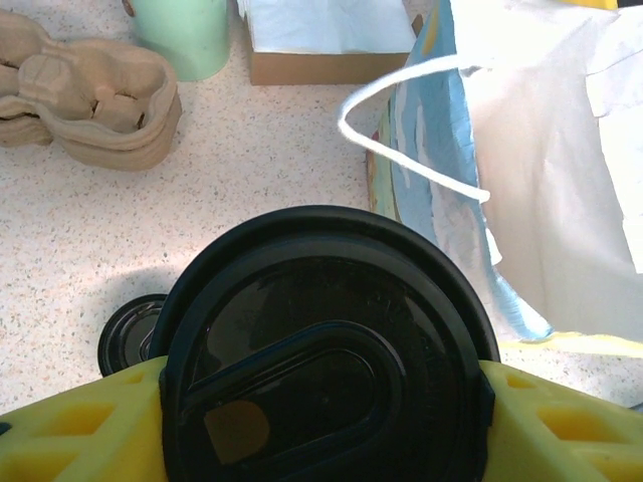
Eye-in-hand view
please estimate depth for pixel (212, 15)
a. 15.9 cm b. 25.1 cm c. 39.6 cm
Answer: c. 39.6 cm
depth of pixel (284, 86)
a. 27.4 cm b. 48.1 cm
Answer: b. 48.1 cm
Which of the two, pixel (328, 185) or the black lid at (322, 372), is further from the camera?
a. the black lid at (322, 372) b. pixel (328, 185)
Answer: b. pixel (328, 185)
